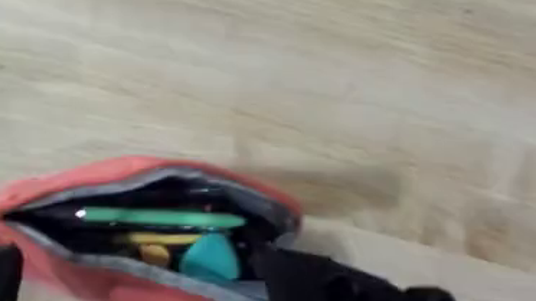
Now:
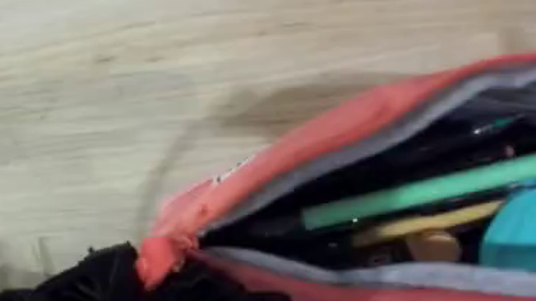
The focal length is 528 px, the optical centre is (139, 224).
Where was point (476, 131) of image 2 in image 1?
[190, 191]
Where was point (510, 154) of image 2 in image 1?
[207, 210]
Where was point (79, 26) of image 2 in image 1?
out of view
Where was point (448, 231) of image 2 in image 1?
[166, 246]
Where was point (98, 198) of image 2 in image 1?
out of view
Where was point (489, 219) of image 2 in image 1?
[190, 245]
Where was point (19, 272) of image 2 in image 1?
out of view
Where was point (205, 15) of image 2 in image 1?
[73, 62]
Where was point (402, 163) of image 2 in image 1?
[150, 194]
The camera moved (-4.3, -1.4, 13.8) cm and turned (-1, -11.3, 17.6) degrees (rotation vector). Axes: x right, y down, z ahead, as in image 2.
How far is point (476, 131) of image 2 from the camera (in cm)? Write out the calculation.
In image 1: (190, 191)
Lens distortion: small
Without the rotation = (190, 191) rotated by (1, 11.3, -17.6) degrees = (282, 150)
Parallax in x = 282 - 476 = -194 px
Pixels from centre = 282 - 139 = 143 px
Depth = (focal length * move right - pixels from centre * move ahead) / parallax = (528 * (-4.3) - 143 * 13.8) / (-194) = (-2270.4 - 1973.4) / (-194) = -4243.8 / (-194) = 21.9 cm
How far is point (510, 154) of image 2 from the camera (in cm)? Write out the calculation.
In image 1: (207, 210)
Lens distortion: small
Without the rotation = (207, 210) rotated by (1, 11.3, -17.6) degrees = (306, 163)
Parallax in x = 306 - 510 = -204 px
Pixels from centre = 306 - 139 = 167 px
Depth = (focal length * move right - pixels from centre * move ahead) / parallax = (528 * (-4.3) - 167 * 13.8) / (-204) = (-2270.4 - 2304.6) / (-204) = -4575 / (-204) = 22.4 cm
